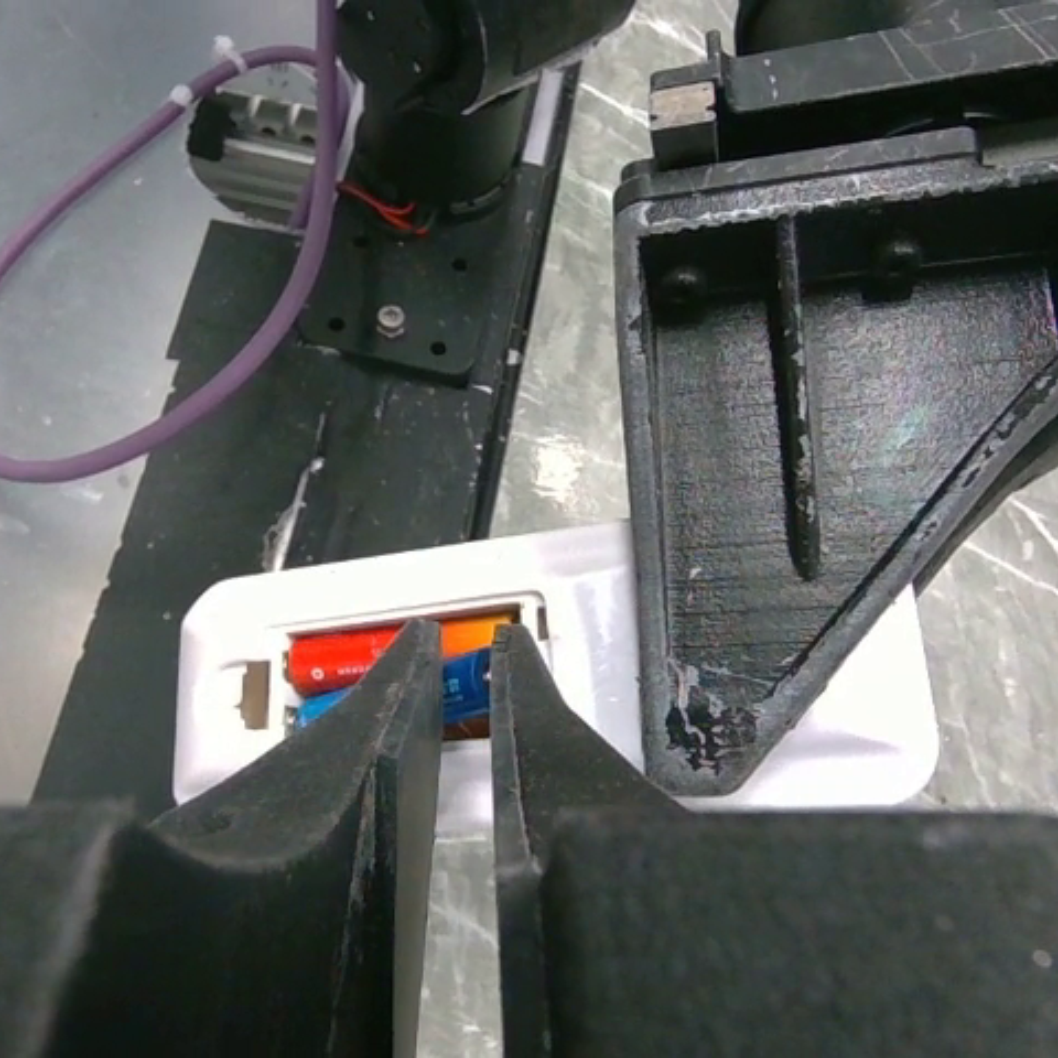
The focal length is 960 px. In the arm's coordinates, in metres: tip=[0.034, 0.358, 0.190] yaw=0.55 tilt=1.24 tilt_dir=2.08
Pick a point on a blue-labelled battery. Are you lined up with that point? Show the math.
Blue-labelled battery: pixel (466, 671)
Where the gripper would land if lowered straight down: (458, 658)
Offset right in the image ≈ 0.001 m
Offset up in the image ≈ -0.003 m
Image right, in the arm's axes = (cos(yaw), sin(yaw)) = (cos(0.55), sin(0.55)) = (0.853, 0.523)
Image up, in the arm's axes = (-sin(yaw), cos(yaw)) = (-0.523, 0.853)
Move = offset right × image right + offset up × image up = 0.001 × (0.853, 0.523) + (-0.003) × (-0.523, 0.853) = (0.002, -0.002) m
New position = tip + move = (0.034, 0.358) + (0.002, -0.002) = (0.036, 0.356) m
Length of the move = √(0.002² + (-0.002)²) = 0.003 m
Lined up (within 0.02 m)? 0.003 < 0.02, so yes
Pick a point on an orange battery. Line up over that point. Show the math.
Orange battery: pixel (329, 660)
Where the gripper would land if lowered straight down: (458, 658)
Offset right in the image ≈ -0.021 m
Offset up in the image ≈ 0.001 m
Image right, in the arm's axes = (cos(yaw), sin(yaw)) = (cos(0.55), sin(0.55)) = (0.853, 0.523)
Image up, in the arm's axes = (-sin(yaw), cos(yaw)) = (-0.523, 0.853)
Move = offset right × image right + offset up × image up = -0.021 × (0.853, 0.523) + 0.001 × (-0.523, 0.853) = (-0.018, -0.010) m
New position = tip + move = (0.034, 0.358) + (-0.018, -0.010) = (0.016, 0.348) m
Length of the move = √((-0.018)² + (-0.010)²) = 0.021 m
Lined up before the move (within 0.02 m)? 0.021 ≥ 0.02, so no
